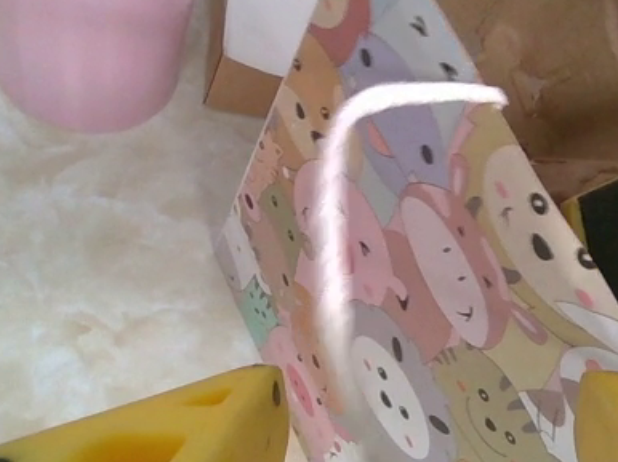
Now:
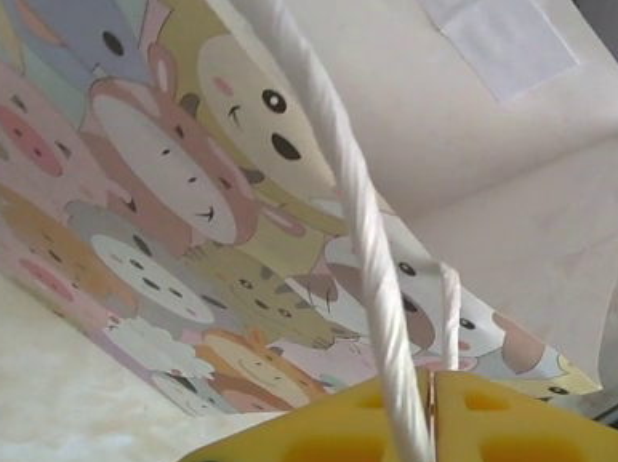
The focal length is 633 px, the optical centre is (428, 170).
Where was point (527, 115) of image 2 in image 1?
out of view
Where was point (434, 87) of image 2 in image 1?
out of view
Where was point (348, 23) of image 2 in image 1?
hidden
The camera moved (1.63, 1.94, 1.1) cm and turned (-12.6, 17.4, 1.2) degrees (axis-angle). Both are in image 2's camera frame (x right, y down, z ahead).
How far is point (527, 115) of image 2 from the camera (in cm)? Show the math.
Same point in image 1: out of view, so can't triangulate
Estimated depth ≈ 25.9 cm
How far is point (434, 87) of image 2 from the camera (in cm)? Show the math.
Same point in image 1: out of view, so can't triangulate
Estimated depth ≈ 26.8 cm
